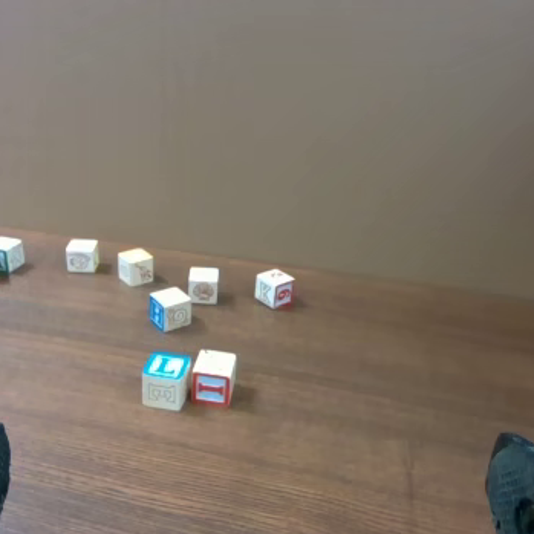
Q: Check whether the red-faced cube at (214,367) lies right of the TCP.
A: no
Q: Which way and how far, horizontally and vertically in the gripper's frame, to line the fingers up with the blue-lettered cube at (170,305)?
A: It's 7.6 cm left and 14.8 cm down.
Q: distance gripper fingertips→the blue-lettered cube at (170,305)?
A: It's 37.8 cm.
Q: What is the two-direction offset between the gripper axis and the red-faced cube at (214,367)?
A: It's 2.8 cm left and 15.3 cm down.
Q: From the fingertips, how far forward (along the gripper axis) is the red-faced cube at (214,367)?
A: Around 24.5 cm forward.
